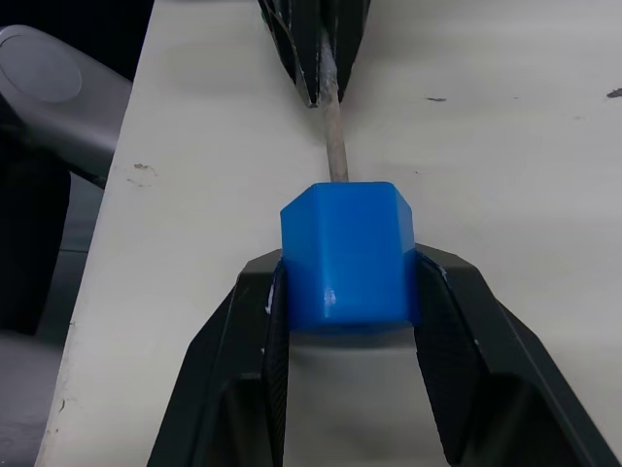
[INFO] camera range to the point at (488, 281): 0.099 metres
[INFO] the point at (156, 213) to the point at (343, 179) dist: 0.054 metres
[INFO] the point at (577, 356) depth from viewpoint: 0.091 metres
[INFO] the point at (156, 213)/the point at (302, 306) closer to camera: the point at (302, 306)
[INFO] Distance (the point at (302, 306), the point at (444, 422)): 0.035 metres
[INFO] camera-nearest of the point at (343, 179) and the point at (444, 422): the point at (444, 422)
[INFO] camera depth of the point at (358, 55): 0.130 metres
